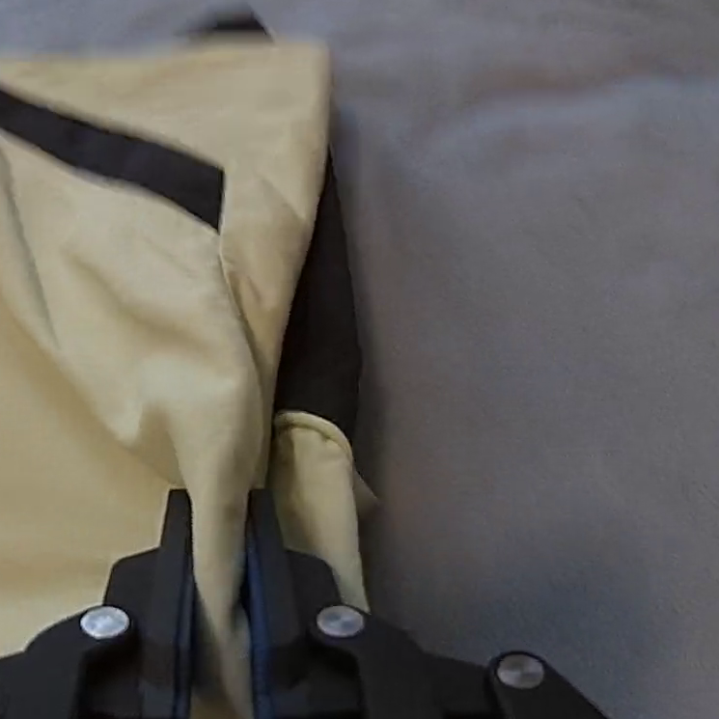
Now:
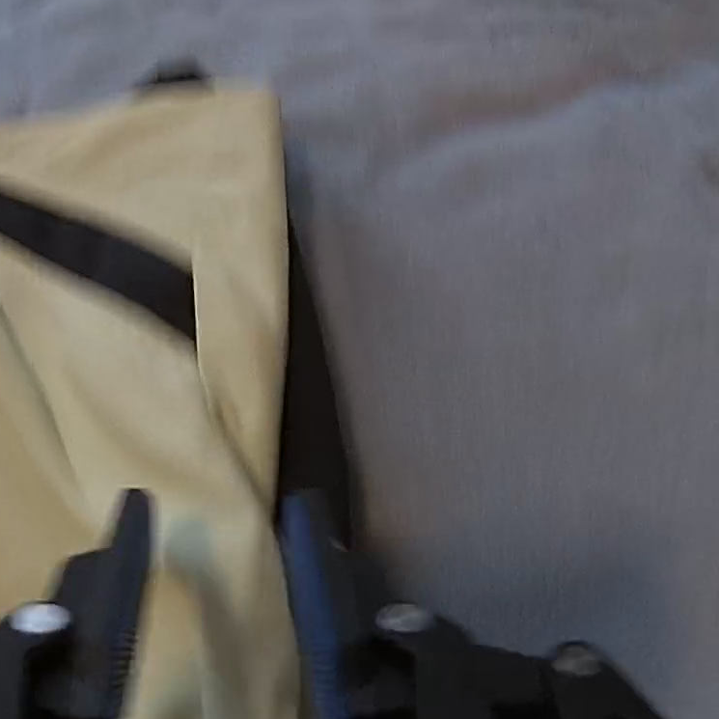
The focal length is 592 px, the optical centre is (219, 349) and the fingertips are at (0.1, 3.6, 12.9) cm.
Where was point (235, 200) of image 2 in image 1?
[278, 127]
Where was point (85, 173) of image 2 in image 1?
[133, 98]
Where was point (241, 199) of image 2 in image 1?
[284, 127]
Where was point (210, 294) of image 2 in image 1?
[240, 197]
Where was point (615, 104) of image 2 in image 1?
[655, 97]
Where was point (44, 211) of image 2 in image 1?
[85, 124]
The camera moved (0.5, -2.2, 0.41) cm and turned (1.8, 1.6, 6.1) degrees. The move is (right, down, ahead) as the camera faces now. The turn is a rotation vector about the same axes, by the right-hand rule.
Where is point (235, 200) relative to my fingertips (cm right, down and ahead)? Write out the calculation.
Same point in image 1: (278, 127)
Lens distortion: too large to triangulate
Estimated depth ≈ 20.7 cm
Right of the camera ≈ 0.6 cm
Down from the camera ≈ -5.4 cm
From the fingertips = (right, down, depth) - fingertips = (0.6, -5.4, 20.7) - (0.1, 3.6, 12.9) = (0.5, -9.0, 7.8) cm
Between the fingers? no
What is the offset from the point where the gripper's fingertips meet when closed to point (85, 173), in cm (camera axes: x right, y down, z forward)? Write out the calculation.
Same point in image 1: (133, 98)
Lens distortion: too large to triangulate
Estimated depth ≈ 23.9 cm
Right of the camera ≈ -5.7 cm
Down from the camera ≈ -7.5 cm
From the fingertips = (right, down, depth) - fingertips = (-5.7, -7.5, 23.9) - (0.1, 3.6, 12.9) = (-5.8, -11.1, 11.0) cm
Between the fingers? no
